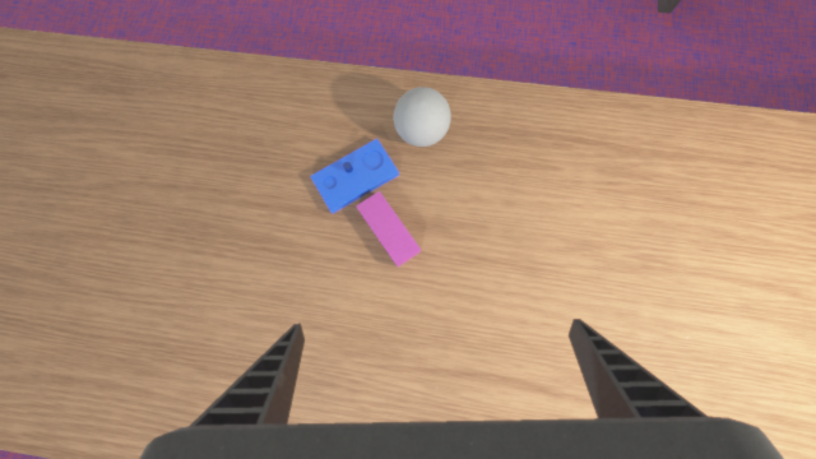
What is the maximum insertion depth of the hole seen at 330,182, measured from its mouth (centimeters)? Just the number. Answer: 0.3
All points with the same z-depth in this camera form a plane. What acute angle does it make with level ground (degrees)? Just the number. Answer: 13
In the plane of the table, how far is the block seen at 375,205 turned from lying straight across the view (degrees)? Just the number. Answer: 55
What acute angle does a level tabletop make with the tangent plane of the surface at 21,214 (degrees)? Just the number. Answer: 0
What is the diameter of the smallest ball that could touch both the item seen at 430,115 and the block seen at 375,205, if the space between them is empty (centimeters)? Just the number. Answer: 6.6
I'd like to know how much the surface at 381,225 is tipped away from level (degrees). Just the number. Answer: 1
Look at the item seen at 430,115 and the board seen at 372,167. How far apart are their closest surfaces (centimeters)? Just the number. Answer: 2.5
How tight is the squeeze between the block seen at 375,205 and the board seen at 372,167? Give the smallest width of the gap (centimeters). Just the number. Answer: 1.1
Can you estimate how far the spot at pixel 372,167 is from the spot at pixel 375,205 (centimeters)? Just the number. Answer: 5.2
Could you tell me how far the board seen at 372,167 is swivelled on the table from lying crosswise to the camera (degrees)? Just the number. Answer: 31
